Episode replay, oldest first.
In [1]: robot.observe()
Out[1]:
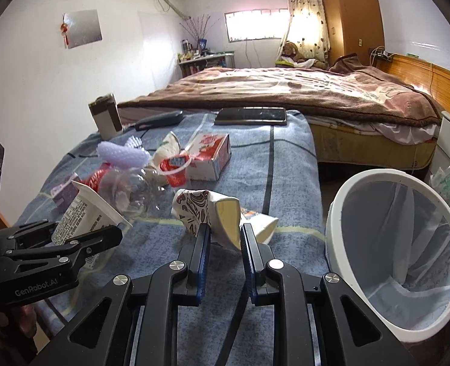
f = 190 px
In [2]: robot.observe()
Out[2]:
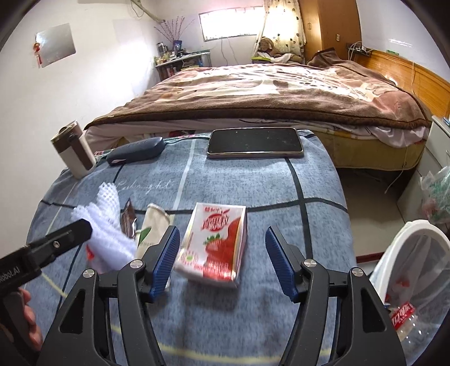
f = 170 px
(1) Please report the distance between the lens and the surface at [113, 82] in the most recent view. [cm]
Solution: 128.7 centimeters
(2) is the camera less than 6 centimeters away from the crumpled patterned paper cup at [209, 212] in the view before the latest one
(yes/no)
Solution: No
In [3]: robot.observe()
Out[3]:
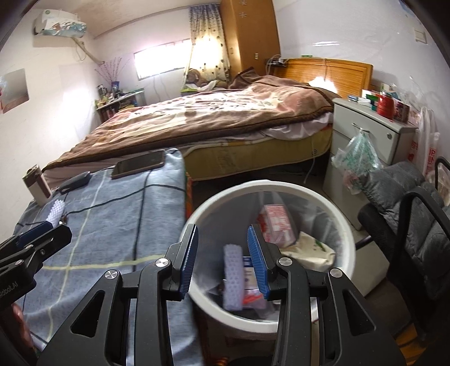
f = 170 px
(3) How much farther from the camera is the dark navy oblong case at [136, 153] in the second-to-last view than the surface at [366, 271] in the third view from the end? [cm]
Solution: 10.1 centimeters
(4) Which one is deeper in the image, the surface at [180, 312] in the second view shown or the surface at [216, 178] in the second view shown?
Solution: The surface at [216, 178] in the second view shown
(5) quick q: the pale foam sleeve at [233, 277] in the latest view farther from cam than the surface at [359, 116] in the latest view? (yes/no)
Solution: No
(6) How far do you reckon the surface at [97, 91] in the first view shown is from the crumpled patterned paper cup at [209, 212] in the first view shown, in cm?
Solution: 169.8 centimeters
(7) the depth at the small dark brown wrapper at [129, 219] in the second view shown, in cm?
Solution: 20.6 centimeters
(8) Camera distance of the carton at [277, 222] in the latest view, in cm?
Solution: 26.0 centimeters
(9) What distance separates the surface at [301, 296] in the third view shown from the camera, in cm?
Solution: 5.3 centimeters
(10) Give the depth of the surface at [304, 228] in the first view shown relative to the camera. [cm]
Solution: 16.1 centimeters
